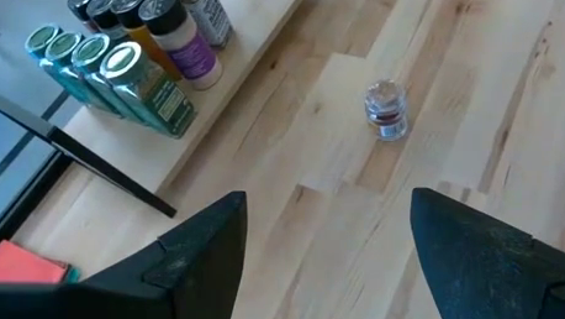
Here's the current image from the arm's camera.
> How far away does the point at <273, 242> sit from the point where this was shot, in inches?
The depth is 15.8 in.
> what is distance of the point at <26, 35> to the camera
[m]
Looks like 2.545 m.
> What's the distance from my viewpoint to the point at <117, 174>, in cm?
Looks like 37.1 cm.
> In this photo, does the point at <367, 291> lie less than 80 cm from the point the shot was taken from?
yes
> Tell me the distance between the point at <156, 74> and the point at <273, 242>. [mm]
approx 202 mm
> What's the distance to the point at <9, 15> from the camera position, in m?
Approximately 2.754 m.
